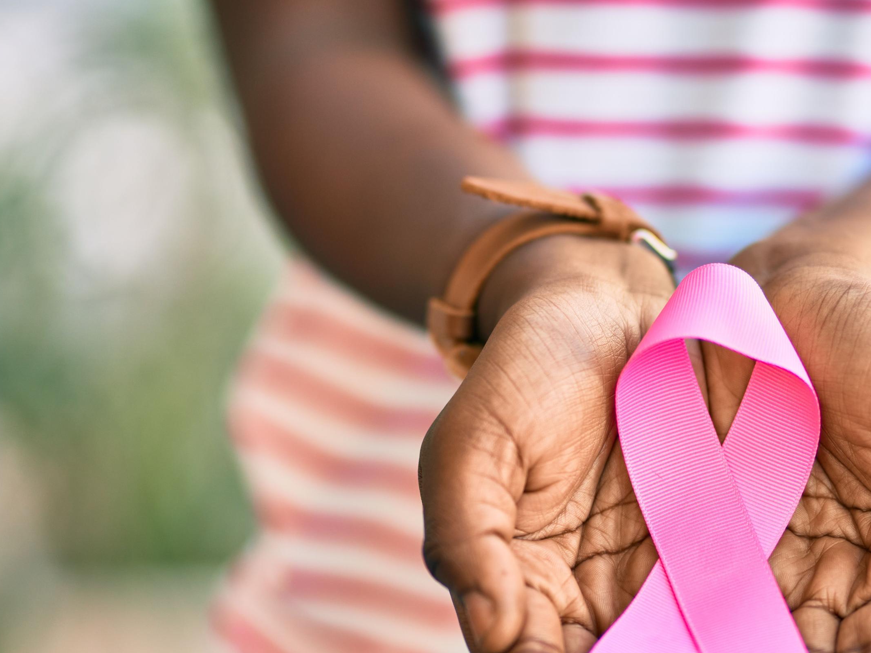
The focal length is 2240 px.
Operator: Tell me how long the leather bracelet is, end to end. Measure in millimeters.
Robot: 66
